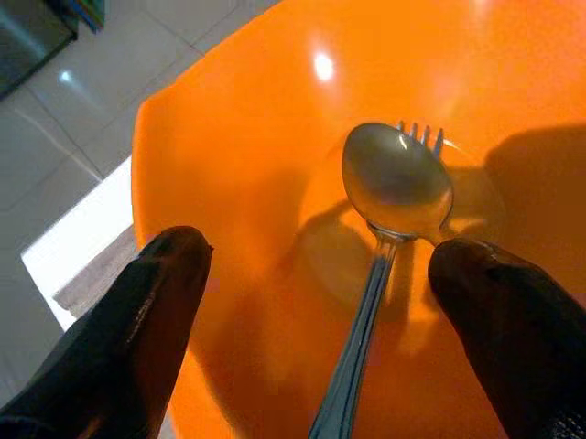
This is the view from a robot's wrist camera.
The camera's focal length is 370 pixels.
Depth reading at the surface at (x=328, y=233)? Use a full sentence.
Answer:
From the lens, the surface at (x=328, y=233) is about 16.9 cm away.
The spoon at (x=397, y=178) is how far from the fork at (x=439, y=144)? Use a full sentence.
Answer:
The straight-line distance between the fork at (x=439, y=144) and the spoon at (x=397, y=178) is 3.7 cm.
What's the as-the-crow-flies distance from the surface at (x=464, y=38) to the surface at (x=396, y=294)? Use a full sentence.
Answer:
From the surface at (x=464, y=38) to the surface at (x=396, y=294) it is 11.4 cm.
Checking: how far is the spoon at (x=397, y=178) from my camera right now? Use a full sentence.
Answer:
Seen from the camera, the spoon at (x=397, y=178) lies at a depth of 14.2 cm.
Depth of the fork at (x=439, y=144) from the viewer? Use a full sentence.
Answer:
Along the camera's viewing axis, the fork at (x=439, y=144) is 16.5 cm out.
farther from camera: the surface at (x=379, y=167) or the surface at (x=251, y=167)? Use a full sentence.
Answer:
Looking at the surface at (x=379, y=167) and the surface at (x=251, y=167), the one further back is the surface at (x=251, y=167).
How far off is the surface at (x=432, y=279) from whoever took this picture? Use a full sentence.
Answer:
Looking through the camera, the surface at (x=432, y=279) is about 10.3 cm away.
